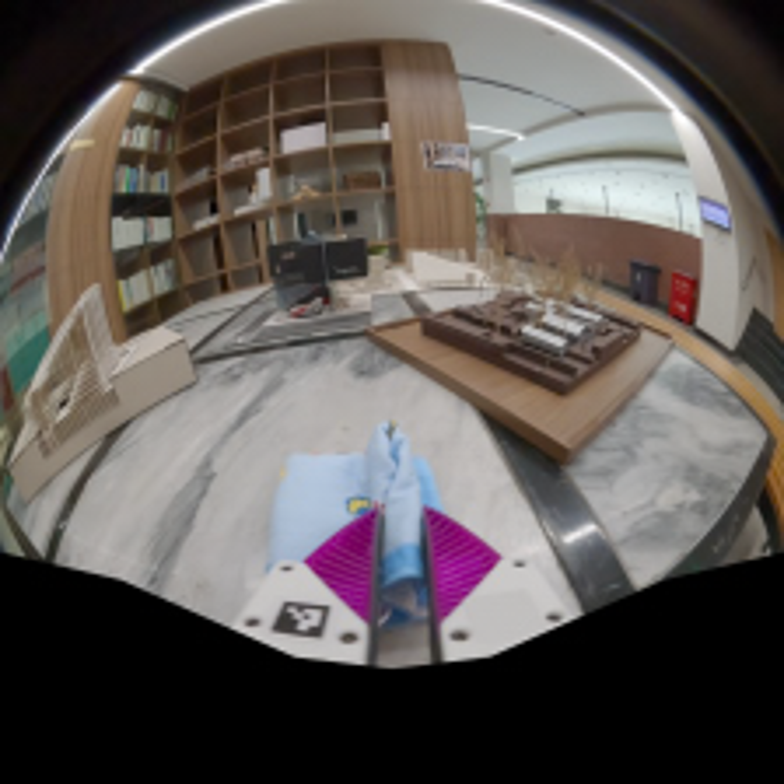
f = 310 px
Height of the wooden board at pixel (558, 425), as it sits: 2.2 cm
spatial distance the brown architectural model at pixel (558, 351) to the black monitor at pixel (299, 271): 69.9 cm
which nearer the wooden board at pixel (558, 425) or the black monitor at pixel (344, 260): the wooden board
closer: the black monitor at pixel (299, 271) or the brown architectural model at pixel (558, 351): the brown architectural model
